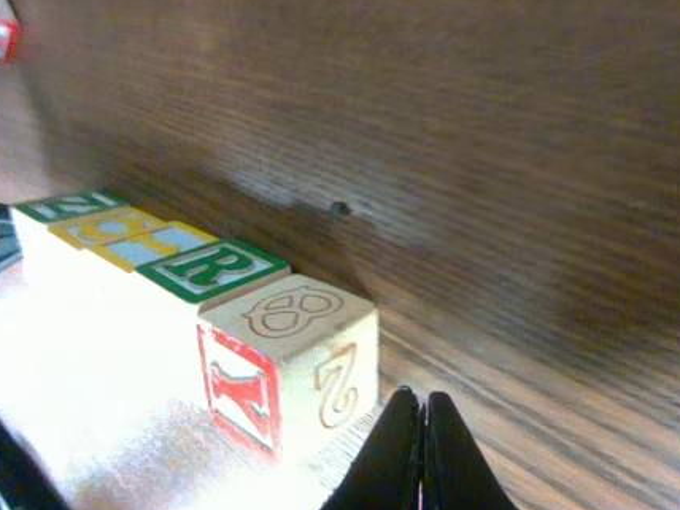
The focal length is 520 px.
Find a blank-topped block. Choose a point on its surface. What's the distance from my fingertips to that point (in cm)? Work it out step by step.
Where the fingertips would meet: pixel (417, 416), depth ≈ 9.5 cm
Blank-topped block: pixel (289, 339), depth ≈ 11.0 cm
Ahead = object depth - fingertip depth = 11.0 - 9.5 = 1.5 cm
Right of the fingertips ≈ -2.7 cm
Down from the fingertips ≈ -1.1 cm
Straight-line distance = √(ahead² + right² + down²) = √(1.5² + (-2.7)² + (-1.1)²) = 3.3 cm
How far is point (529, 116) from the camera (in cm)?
8.8
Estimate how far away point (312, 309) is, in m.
0.121
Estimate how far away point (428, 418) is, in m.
0.081
